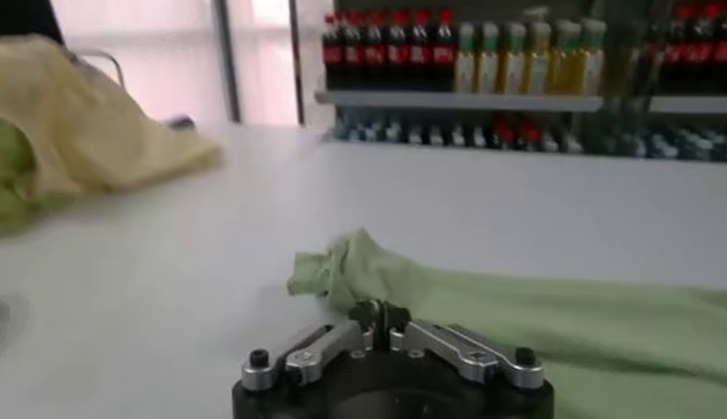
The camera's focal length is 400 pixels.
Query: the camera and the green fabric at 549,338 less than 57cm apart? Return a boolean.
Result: True
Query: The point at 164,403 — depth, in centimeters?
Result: Roughly 21.1cm
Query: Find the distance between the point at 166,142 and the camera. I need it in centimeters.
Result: Roughly 49.0cm
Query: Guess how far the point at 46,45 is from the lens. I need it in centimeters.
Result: Roughly 40.5cm
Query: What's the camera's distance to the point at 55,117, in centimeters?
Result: Roughly 42.0cm
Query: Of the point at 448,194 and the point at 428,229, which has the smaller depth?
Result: The point at 428,229
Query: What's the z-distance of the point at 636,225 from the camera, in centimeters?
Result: Roughly 37.4cm
